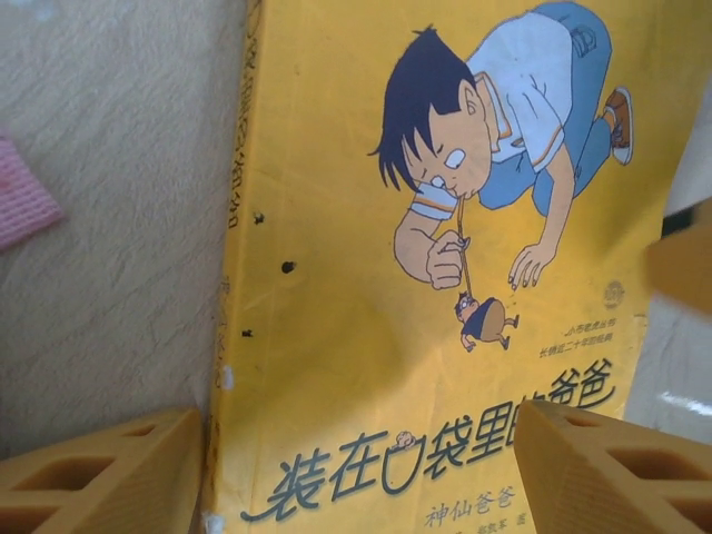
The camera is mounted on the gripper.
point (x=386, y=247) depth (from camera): 10 cm
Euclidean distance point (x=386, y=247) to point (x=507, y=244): 4 cm
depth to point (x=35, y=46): 7 cm
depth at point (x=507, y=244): 12 cm
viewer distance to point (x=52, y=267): 8 cm
